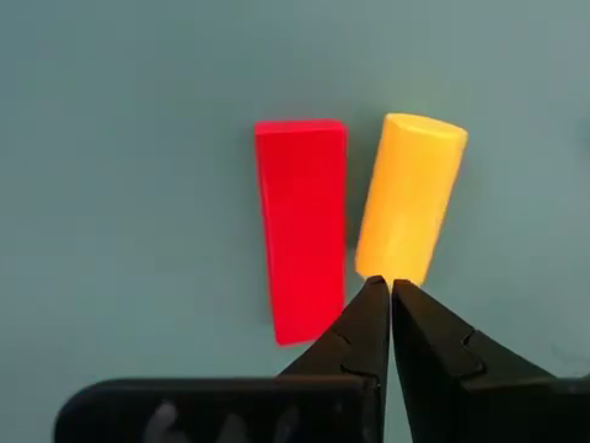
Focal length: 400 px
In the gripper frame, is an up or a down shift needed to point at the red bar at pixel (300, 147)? up
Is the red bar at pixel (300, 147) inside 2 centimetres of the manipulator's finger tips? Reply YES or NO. NO
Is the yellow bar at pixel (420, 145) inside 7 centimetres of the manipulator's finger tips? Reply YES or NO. YES
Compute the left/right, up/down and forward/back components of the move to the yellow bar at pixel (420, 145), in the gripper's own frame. right 1.1 centimetres, up 3.5 centimetres and forward 3.6 centimetres
